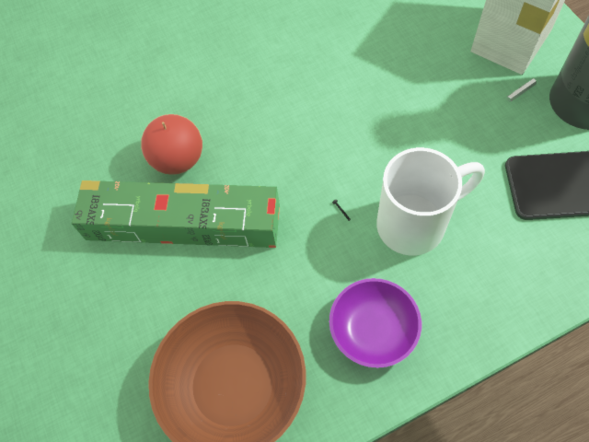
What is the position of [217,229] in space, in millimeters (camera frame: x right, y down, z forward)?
(-73, 8, 587)

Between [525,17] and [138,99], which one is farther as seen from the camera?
[138,99]

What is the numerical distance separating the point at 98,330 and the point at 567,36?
609mm

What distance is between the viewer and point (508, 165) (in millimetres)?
637

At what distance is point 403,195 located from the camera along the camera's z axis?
0.63 m

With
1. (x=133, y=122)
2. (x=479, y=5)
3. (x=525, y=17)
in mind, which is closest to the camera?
(x=525, y=17)

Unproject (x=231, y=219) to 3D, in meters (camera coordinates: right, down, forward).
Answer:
(-0.060, -0.001, 0.589)

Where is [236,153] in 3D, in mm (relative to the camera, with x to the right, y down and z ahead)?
(-62, -73, 670)

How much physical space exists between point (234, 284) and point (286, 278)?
5.2 cm

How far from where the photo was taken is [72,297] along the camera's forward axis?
23.89 inches

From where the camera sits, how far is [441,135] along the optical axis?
666 mm

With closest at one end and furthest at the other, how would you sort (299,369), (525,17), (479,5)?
(299,369)
(525,17)
(479,5)

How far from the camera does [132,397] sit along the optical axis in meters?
0.56

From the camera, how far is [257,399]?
551mm

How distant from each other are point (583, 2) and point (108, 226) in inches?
62.40

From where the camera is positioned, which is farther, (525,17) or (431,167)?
(525,17)

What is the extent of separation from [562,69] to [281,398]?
43.9 centimetres

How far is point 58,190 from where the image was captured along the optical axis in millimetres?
661

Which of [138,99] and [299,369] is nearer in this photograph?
[299,369]

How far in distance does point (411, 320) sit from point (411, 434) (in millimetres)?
755

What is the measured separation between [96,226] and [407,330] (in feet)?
1.02

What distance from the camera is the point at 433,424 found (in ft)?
4.05

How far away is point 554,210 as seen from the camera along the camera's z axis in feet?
2.01
